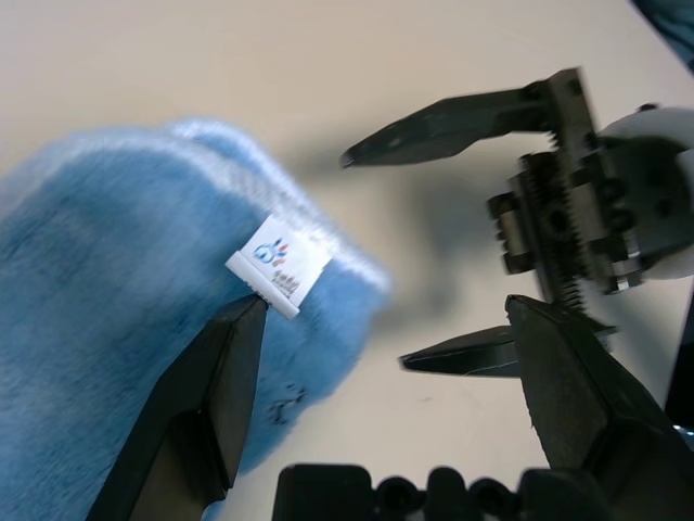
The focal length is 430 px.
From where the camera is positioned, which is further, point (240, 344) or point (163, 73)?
point (163, 73)

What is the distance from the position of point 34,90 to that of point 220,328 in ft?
0.459

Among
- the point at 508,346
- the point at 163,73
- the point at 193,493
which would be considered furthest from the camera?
the point at 163,73

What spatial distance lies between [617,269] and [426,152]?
0.077m

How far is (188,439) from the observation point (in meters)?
0.078

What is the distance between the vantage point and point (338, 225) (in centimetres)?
21.0

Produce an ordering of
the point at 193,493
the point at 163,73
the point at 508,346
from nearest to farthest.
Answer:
the point at 193,493 < the point at 508,346 < the point at 163,73

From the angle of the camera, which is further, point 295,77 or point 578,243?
point 295,77

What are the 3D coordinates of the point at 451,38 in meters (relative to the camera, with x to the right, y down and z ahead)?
(0.072, -0.153, 0.288)

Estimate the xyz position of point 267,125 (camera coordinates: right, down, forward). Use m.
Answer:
(-0.038, -0.067, 0.206)

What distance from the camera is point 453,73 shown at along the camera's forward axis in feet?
0.912

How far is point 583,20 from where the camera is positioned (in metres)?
0.379

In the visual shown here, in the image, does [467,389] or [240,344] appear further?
[467,389]

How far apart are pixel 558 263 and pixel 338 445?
0.118 m

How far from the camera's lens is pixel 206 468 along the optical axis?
8.3 cm

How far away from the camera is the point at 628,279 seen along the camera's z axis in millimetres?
146

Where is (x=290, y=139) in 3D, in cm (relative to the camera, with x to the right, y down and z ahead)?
(-2.8, -6.1, 21.0)

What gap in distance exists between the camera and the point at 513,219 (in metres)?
0.181

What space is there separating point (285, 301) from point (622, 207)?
11.9 cm

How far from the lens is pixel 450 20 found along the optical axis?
0.294m

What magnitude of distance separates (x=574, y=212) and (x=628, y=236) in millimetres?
20

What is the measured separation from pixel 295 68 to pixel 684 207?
18.2 cm

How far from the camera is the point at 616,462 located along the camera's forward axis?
76mm
